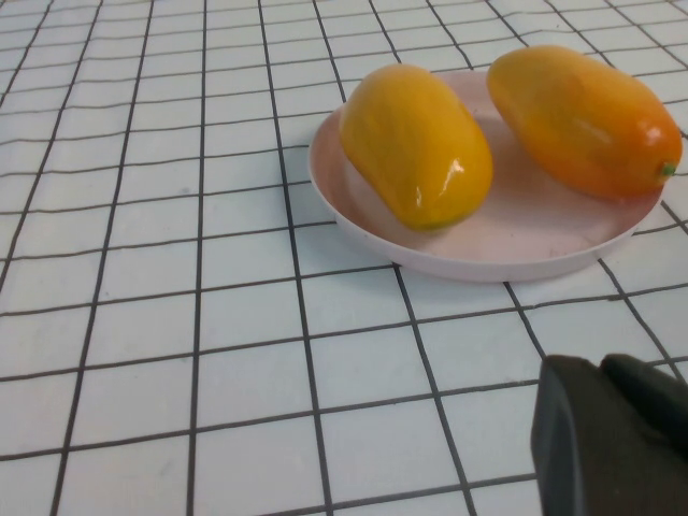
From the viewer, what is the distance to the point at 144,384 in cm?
27.4

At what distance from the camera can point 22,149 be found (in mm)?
420

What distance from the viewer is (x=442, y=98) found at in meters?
0.324

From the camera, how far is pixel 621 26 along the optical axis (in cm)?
50.9

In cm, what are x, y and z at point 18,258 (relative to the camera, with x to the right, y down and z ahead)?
(-16.6, -0.4, 34.0)

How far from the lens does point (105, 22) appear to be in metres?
0.574

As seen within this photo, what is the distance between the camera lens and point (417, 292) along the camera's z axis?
0.303 metres

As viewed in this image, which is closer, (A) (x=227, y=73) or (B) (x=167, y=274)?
(B) (x=167, y=274)

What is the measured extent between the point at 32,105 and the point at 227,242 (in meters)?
0.226

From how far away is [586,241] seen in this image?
0.320 metres

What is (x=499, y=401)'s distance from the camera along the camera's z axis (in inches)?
10.09

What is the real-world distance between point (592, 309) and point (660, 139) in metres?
0.086

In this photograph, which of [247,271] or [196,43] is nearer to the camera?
[247,271]

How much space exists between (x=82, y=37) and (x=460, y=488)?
49.5 centimetres

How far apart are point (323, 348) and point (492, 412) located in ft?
0.248

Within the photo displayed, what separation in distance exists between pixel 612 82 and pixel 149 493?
27.9 centimetres

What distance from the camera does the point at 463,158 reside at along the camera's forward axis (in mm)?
300

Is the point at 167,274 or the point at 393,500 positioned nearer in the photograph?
the point at 393,500

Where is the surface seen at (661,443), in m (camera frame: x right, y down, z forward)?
(0.040, 0.022, 0.082)

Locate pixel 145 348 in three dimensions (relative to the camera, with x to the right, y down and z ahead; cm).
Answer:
(-8.6, 3.6, 28.8)

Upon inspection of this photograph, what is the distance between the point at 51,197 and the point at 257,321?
0.168 m

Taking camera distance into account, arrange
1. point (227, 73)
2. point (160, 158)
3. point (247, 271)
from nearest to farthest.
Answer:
1. point (247, 271)
2. point (160, 158)
3. point (227, 73)

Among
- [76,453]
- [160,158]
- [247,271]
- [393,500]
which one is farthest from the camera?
[160,158]
